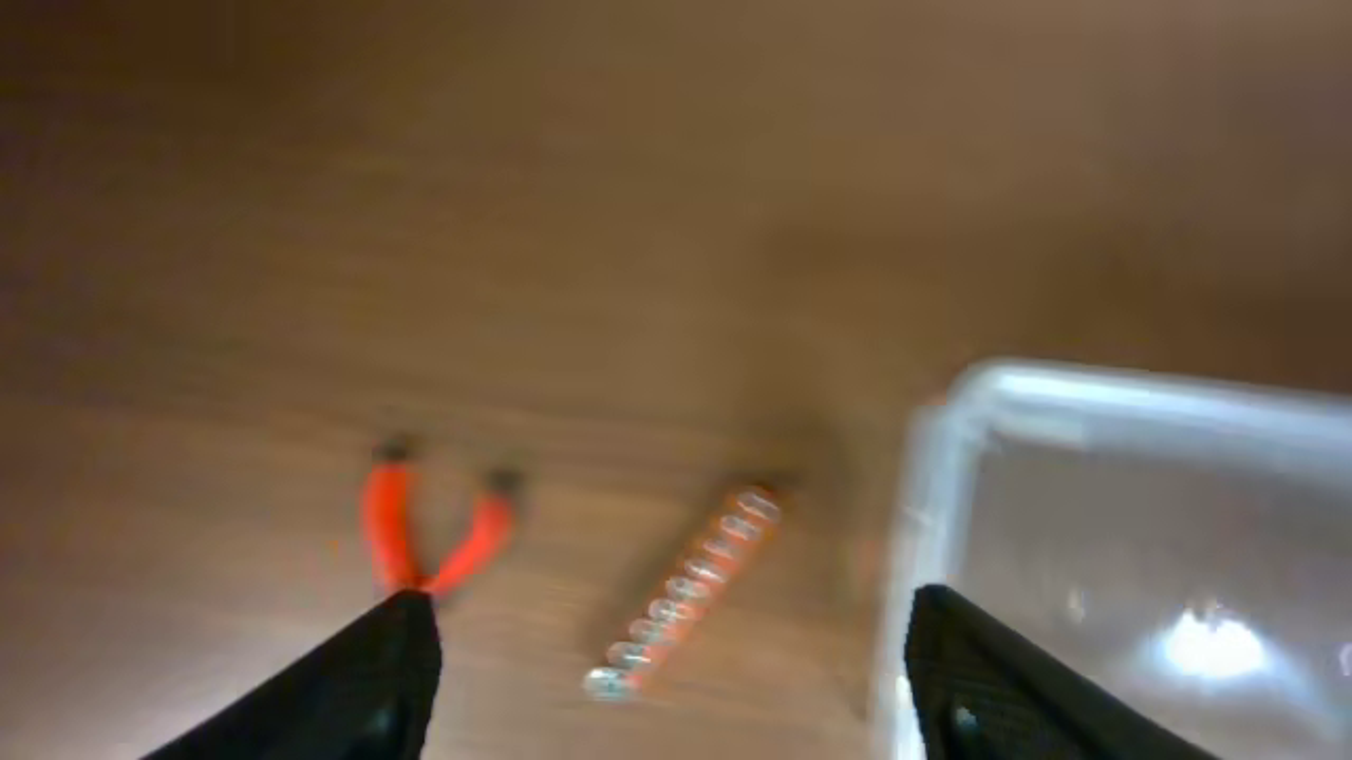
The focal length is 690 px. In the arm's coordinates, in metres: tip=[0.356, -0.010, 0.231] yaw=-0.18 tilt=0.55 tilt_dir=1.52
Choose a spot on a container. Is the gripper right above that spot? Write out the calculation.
Container: pixel (1124, 507)
Spot straight below the gripper: (714, 497)
Error right in the picture ≈ 0.194 m
Error up in the picture ≈ -0.003 m
Picture right, in the arm's axes = (cos(yaw), sin(yaw)) = (cos(-0.18), sin(-0.18)) = (0.984, -0.179)
Picture up, in the arm's axes = (-sin(yaw), cos(yaw)) = (0.179, 0.984)
Move = error right × picture right + error up × picture up = 0.194 × (0.984, -0.179) + (-0.003) × (0.179, 0.984) = (0.190, -0.038) m
Target = tip + move = (0.356, -0.010) + (0.190, -0.038) = (0.546, -0.048) m
Length of the move = √(0.190² + (-0.038)²) = 0.194 m
Lined up (within 0.02 m)? 0.194 ≥ 0.02, so no
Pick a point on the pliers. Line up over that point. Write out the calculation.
Pliers: pixel (387, 492)
Spot straight below the gripper: (714, 497)
Error right in the picture ≈ -0.165 m
Error up in the picture ≈ 0.000 m
Picture right, in the arm's axes = (cos(yaw), sin(yaw)) = (cos(-0.18), sin(-0.18)) = (0.984, -0.179)
Picture up, in the arm's axes = (-sin(yaw), cos(yaw)) = (0.179, 0.984)
Move = error right × picture right + error up × picture up = -0.165 × (0.984, -0.179) + 0.000 × (0.179, 0.984) = (-0.162, 0.030) m
Target = tip + move = (0.356, -0.010) + (-0.162, 0.030) = (0.194, 0.020) m
Length of the move = √((-0.162)² + 0.030²) = 0.165 m
Lined up before moving (within 0.02 m)? 0.165 ≥ 0.02, so no
